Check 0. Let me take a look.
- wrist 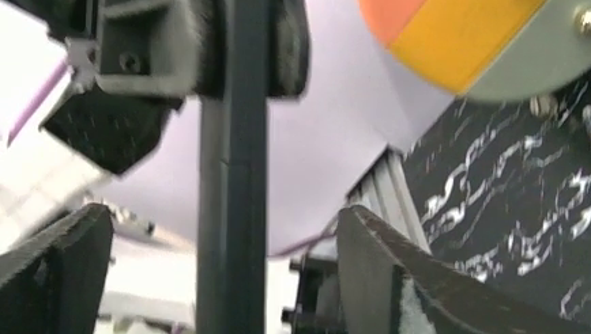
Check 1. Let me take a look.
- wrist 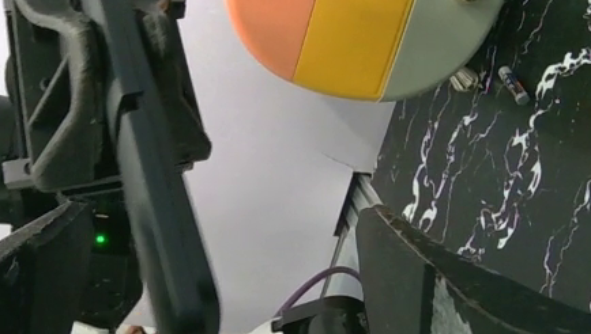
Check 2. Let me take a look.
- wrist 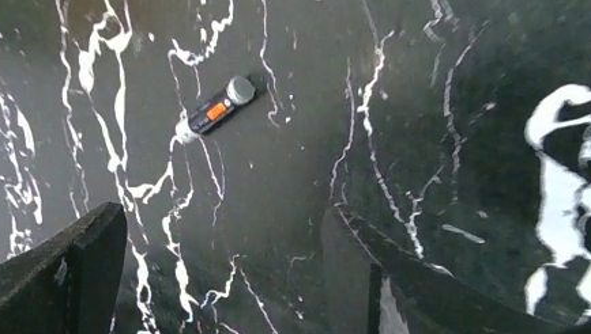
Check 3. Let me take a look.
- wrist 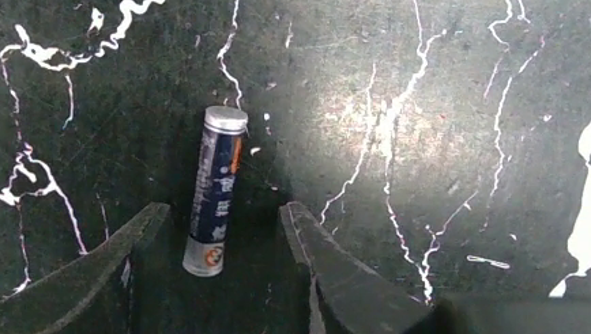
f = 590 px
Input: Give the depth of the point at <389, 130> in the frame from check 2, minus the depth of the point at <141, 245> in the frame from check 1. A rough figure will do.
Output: 58 millimetres
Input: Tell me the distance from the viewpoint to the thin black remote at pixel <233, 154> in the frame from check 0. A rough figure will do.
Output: around 118 millimetres
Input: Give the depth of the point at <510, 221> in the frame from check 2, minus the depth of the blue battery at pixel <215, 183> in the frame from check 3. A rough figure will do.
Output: 36 millimetres
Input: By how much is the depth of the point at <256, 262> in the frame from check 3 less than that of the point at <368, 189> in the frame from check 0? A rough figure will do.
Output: 646 millimetres
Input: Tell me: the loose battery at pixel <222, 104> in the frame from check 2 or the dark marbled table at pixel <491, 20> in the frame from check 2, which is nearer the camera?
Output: the dark marbled table
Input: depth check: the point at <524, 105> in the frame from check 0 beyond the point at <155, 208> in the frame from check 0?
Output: no
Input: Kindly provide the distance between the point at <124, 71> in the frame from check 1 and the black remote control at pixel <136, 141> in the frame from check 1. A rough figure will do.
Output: around 21 millimetres
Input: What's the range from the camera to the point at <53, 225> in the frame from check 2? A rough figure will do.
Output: around 364 millimetres
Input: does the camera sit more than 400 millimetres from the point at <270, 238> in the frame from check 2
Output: no
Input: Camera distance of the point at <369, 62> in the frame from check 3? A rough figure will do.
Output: around 142 millimetres
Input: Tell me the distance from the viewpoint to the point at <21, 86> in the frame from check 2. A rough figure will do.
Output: around 329 millimetres
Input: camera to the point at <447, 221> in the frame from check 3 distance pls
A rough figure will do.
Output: around 160 millimetres
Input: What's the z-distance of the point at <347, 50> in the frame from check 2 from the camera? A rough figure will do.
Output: around 190 millimetres
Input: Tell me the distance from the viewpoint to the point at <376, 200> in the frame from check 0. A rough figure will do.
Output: around 772 millimetres
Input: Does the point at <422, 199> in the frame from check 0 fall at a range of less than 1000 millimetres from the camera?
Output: yes
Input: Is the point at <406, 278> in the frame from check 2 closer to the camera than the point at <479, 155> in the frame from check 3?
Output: yes
